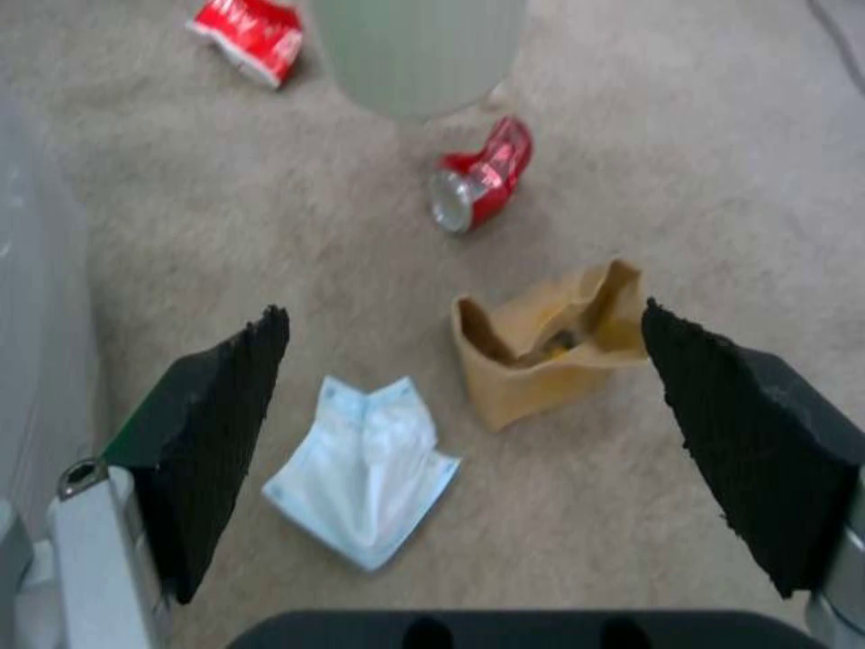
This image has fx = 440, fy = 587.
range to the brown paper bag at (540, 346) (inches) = 14.7
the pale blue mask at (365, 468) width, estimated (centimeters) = 10.1
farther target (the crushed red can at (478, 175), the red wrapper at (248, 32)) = red wrapper
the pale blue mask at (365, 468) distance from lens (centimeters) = 30.2
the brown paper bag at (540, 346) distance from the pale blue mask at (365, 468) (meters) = 0.167
